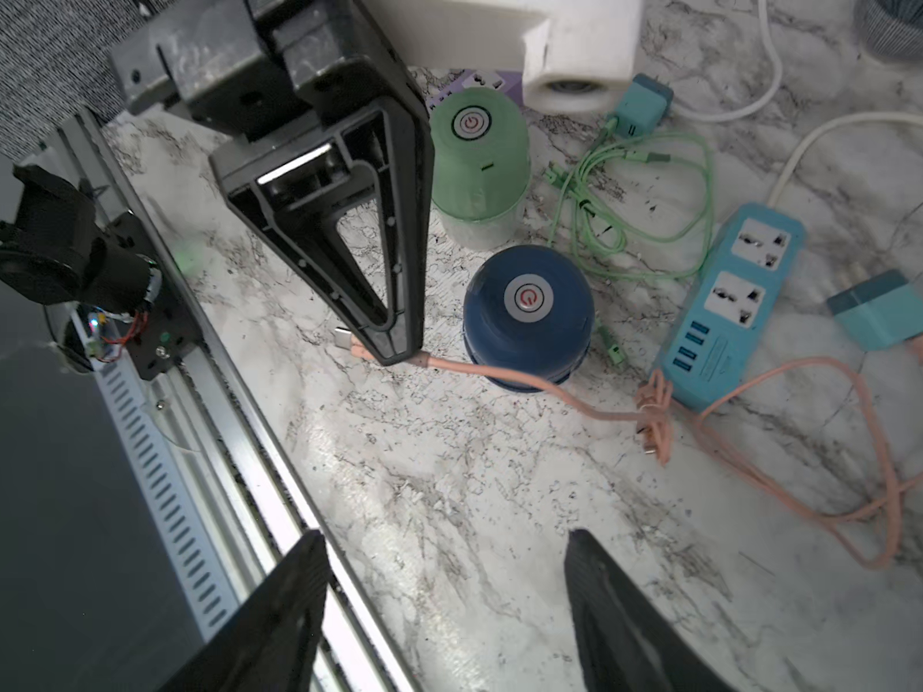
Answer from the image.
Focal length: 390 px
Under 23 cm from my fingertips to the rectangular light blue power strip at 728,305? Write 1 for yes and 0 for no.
0
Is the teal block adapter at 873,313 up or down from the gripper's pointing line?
down
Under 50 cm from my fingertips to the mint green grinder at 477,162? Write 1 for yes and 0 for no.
1
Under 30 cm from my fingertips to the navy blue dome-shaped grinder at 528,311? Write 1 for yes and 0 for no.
1
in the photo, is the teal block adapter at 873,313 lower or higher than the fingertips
higher
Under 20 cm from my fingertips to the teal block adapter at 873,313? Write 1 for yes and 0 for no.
0
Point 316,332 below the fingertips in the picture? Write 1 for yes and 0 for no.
0
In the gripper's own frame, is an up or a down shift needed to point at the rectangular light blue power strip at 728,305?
down
